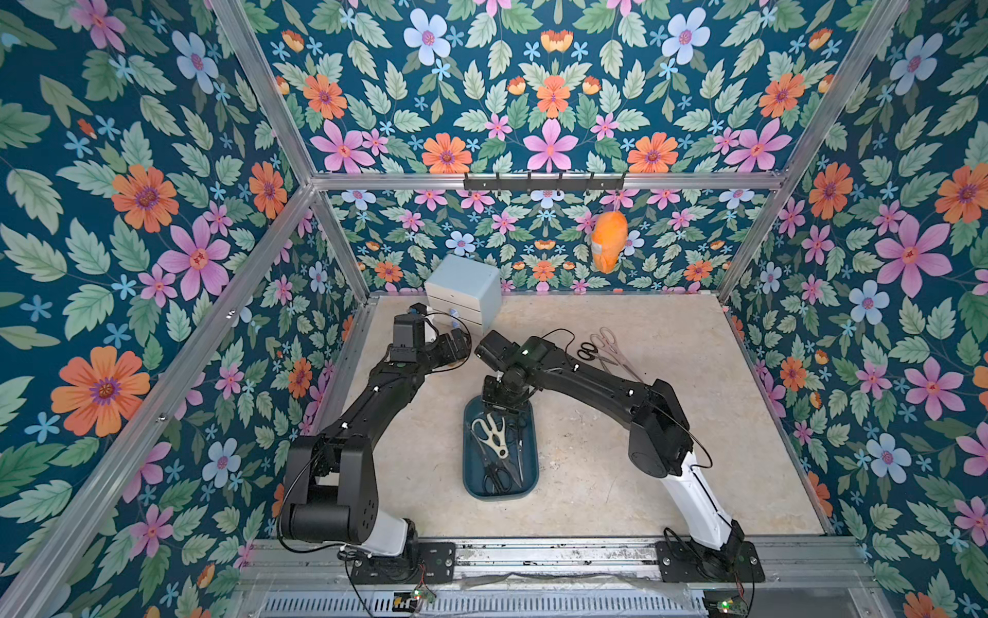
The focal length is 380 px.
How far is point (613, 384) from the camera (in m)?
0.581
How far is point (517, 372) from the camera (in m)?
0.648
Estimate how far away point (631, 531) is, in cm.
79.2
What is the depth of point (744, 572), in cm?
73.8
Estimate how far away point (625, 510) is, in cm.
82.0
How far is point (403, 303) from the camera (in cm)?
120.8
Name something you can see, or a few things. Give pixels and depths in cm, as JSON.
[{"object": "blue black handled scissors", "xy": [492, 480], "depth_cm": 84.6}, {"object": "orange hanging plush toy", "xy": [609, 241], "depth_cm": 98.8}]
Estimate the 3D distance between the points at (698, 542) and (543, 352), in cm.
42.6
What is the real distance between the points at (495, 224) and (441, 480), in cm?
68.5
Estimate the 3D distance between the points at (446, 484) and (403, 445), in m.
0.150
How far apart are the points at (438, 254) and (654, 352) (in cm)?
70.3
